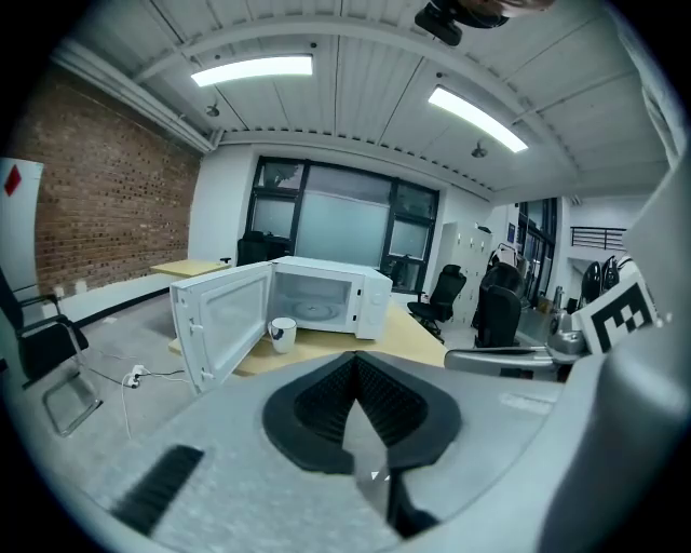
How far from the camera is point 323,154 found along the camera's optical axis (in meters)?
2.359

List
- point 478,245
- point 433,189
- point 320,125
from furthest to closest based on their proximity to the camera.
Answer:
point 433,189
point 478,245
point 320,125

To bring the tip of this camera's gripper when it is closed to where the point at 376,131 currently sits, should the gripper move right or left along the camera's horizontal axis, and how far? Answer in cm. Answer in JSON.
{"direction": "right", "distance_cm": 41.0}

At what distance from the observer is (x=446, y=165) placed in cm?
228.2

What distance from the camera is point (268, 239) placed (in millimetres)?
2631

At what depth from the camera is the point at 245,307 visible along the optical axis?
39.7cm

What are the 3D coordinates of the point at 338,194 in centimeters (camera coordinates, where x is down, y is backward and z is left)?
(-143.1, -270.3, 15.8)

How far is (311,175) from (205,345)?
308.6 centimetres

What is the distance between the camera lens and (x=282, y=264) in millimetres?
541

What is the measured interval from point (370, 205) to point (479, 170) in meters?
2.052

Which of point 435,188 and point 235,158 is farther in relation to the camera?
point 435,188

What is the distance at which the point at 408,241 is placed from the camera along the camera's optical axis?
291.3 cm

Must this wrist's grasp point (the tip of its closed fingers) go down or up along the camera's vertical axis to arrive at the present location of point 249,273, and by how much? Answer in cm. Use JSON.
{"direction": "up", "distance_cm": 5.9}

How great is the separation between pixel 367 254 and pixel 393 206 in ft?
3.260

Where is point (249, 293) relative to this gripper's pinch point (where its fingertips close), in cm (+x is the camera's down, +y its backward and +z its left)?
(-0.5, -30.2, 27.8)

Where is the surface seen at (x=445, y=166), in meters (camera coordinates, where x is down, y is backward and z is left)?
(-1.939, -2.325, -1.737)

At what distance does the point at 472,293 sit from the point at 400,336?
268.9 centimetres

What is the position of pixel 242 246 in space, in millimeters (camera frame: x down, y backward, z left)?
(-458, -2288, 1650)

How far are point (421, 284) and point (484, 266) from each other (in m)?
1.207

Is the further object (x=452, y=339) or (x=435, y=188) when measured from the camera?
(x=435, y=188)

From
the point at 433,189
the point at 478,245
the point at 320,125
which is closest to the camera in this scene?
the point at 320,125

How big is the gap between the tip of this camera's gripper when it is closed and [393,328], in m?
0.679

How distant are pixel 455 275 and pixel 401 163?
197.1 cm

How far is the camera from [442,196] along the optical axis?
266.6 centimetres

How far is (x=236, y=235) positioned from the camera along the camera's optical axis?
95.42 inches

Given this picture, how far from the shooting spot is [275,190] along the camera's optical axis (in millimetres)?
2623

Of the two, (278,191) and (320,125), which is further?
(278,191)
